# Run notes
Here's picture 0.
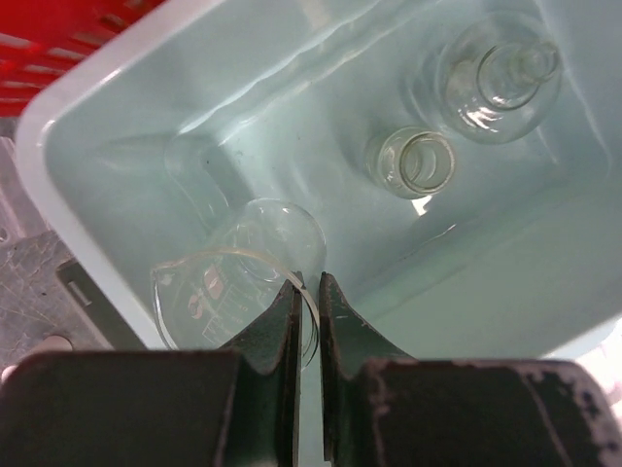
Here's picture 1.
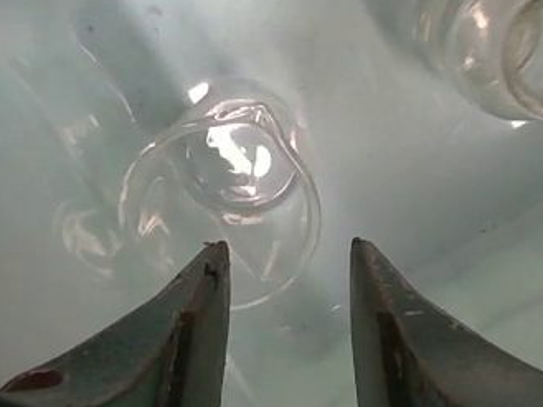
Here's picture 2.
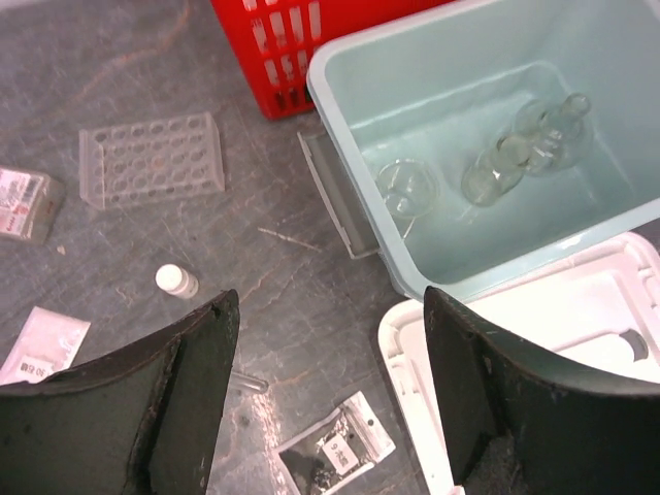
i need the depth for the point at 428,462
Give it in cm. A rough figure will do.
35
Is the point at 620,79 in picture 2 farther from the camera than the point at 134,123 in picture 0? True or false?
true
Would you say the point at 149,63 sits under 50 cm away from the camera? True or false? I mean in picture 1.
true
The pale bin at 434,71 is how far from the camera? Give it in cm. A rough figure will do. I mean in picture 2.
37
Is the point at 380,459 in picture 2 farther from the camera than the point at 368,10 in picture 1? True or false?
true
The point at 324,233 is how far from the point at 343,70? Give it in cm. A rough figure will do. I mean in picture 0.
12
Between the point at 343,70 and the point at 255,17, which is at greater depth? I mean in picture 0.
point at 343,70
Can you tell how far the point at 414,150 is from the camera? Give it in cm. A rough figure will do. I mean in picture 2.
44
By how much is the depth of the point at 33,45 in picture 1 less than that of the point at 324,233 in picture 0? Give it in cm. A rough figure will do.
9
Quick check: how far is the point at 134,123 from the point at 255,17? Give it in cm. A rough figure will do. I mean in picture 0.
8
